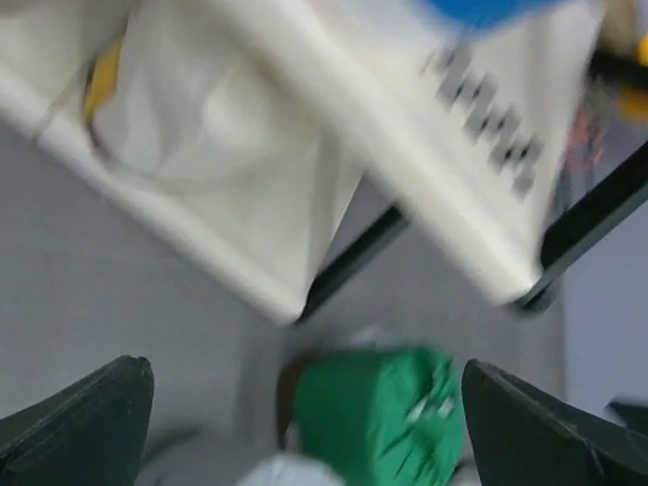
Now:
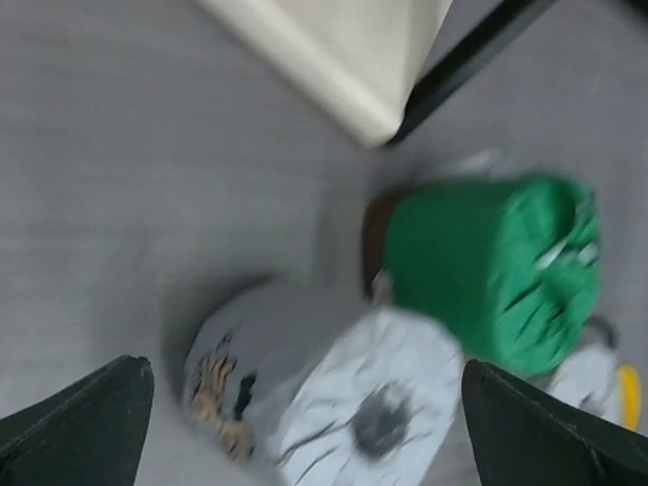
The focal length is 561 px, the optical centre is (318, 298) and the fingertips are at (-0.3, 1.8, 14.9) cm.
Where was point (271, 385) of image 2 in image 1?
out of view
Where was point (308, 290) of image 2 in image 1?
[227, 441]
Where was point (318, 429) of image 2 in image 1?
out of view
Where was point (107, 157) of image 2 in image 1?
[70, 338]
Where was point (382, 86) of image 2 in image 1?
[289, 280]
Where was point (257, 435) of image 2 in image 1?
out of view
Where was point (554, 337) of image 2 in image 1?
[427, 475]
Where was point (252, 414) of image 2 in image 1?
out of view
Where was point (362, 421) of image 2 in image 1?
out of view
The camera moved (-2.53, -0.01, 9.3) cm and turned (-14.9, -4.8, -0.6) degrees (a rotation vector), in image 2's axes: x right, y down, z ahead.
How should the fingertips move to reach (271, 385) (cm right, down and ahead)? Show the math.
Same point in image 1: out of view, so can't triangulate
Depth ≈ 23.8 cm
Right of the camera = (x - centre x) · depth / focal length = (271 - 318) · 23.8 / 561 = -2.0 cm
Down from the camera = (y - centre y) · depth / focal length = (385 - 298) · 23.8 / 561 = 3.7 cm
Offset = (right, down, depth) - fingertips = (-2.0, 3.7, 23.8) - (-0.3, 1.8, 14.9) = (-1.7, 1.9, 8.9) cm
If I closed now, would that point be between the fingertips? no
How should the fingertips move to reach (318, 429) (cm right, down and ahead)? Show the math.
Same point in image 1: out of view, so can't triangulate
Depth ≈ 23.8 cm
Right of the camera = (x - centre x) · depth / focal length = (318 - 318) · 23.8 / 561 = 0.0 cm
Down from the camera = (y - centre y) · depth / focal length = (429 - 298) · 23.8 / 561 = 5.6 cm
Offset = (right, down, depth) - fingertips = (0.0, 5.6, 23.8) - (-0.3, 1.8, 14.9) = (0.3, 3.8, 8.9) cm
If I closed now, would that point be between the fingertips? no
